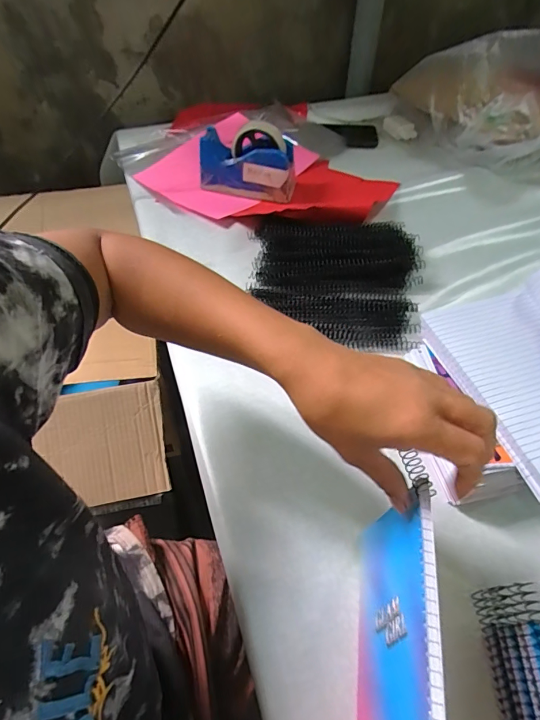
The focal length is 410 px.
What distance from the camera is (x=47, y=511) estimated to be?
249mm

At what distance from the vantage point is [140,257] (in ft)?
0.996

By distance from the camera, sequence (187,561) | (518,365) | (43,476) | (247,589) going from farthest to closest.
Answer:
(187,561) > (518,365) > (247,589) > (43,476)

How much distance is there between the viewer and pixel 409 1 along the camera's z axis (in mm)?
922

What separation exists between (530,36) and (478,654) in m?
0.967

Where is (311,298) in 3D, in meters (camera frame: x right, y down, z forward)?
(0.056, -0.083, 0.545)

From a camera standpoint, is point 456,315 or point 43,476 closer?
point 43,476

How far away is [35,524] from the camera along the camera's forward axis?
236 mm

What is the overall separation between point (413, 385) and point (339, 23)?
1.032m

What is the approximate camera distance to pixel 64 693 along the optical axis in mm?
211

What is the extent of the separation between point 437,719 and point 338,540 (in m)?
0.182

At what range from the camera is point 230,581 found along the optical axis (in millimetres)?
357

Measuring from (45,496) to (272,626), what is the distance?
0.213 m

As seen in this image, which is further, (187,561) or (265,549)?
(187,561)

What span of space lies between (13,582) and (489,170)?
0.880m

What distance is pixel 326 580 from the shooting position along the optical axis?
0.354 m

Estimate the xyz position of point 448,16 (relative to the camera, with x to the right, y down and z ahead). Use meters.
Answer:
(0.430, -0.826, 0.977)

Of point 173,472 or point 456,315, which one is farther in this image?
point 173,472

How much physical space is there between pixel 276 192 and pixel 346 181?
5.83 inches

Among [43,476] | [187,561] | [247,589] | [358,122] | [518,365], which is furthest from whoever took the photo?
[358,122]

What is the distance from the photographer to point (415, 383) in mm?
245

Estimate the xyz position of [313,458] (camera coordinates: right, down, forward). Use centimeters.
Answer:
(4.5, 10.3, 42.2)

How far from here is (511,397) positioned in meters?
0.391
